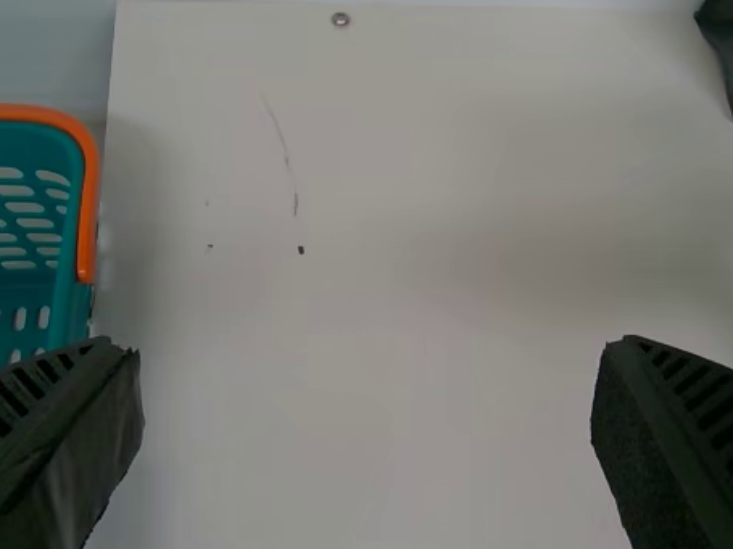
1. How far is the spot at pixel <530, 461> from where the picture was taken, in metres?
0.369 m
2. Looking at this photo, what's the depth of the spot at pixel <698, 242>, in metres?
0.446 m
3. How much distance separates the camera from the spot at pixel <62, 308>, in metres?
0.321 m
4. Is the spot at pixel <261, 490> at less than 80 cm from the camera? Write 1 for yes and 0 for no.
1
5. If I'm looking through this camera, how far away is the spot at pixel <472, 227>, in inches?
17.2 in
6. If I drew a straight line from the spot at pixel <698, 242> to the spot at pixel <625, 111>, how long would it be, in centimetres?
12.3 cm
